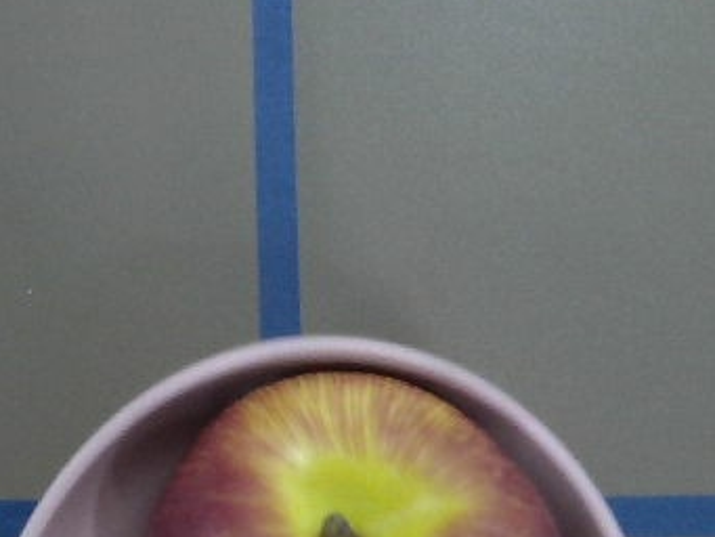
From the lens, point (59, 466) is about 226 millimeters away.
Point (483, 368) sits 242 millimeters from the camera.
Relative to the camera, point (355, 338) sits at a depth of 237 millimeters.
The distance separating point (355, 338) and point (569, 315) is roughly 54 millimeters.
From the lens, point (569, 315) is about 246 millimeters away.
